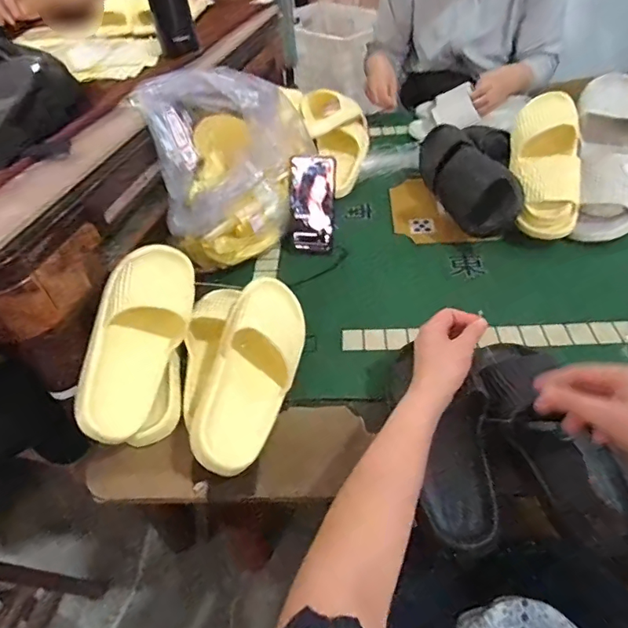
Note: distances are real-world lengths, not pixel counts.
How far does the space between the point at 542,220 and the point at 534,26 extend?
2.721 feet

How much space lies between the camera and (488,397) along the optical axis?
529 millimetres

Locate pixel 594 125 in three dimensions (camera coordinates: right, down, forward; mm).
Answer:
(490, -329, 826)

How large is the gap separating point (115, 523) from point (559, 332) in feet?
3.165

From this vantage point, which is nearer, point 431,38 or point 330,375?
point 330,375

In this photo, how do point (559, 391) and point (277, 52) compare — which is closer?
point (559, 391)

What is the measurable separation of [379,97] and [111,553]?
119.6 cm

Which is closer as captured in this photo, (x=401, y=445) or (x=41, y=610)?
(x=401, y=445)

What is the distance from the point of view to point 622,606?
43.3cm

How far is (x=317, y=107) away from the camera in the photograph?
1.030m

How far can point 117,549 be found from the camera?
101.1 cm

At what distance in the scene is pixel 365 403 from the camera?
58.8 centimetres

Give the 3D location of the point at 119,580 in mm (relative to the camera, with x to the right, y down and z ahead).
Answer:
(-398, 546, 968)

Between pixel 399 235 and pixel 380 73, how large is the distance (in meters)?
0.498

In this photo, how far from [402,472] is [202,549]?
729 millimetres

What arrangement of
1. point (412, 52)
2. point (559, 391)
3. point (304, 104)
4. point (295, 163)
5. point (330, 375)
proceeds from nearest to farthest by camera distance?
point (559, 391)
point (330, 375)
point (295, 163)
point (304, 104)
point (412, 52)

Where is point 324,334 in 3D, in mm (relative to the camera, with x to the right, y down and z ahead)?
(15, 30, 687)

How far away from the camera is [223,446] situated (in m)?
0.519

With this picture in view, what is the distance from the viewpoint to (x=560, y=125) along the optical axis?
0.765 meters

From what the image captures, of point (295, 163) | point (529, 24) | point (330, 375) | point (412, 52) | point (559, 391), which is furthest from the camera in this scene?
point (412, 52)

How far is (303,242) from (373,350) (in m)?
0.265

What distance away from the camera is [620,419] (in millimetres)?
401

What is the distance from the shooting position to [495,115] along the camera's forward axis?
115.7cm
